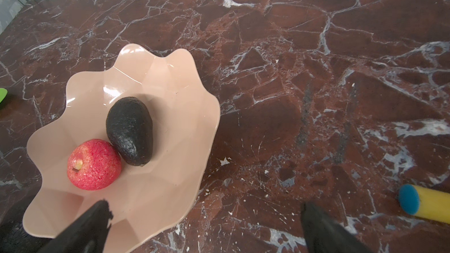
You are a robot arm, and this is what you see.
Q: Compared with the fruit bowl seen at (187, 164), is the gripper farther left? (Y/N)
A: N
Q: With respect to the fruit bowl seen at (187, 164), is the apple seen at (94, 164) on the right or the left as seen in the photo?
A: Left
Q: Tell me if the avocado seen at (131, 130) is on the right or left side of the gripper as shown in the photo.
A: Left
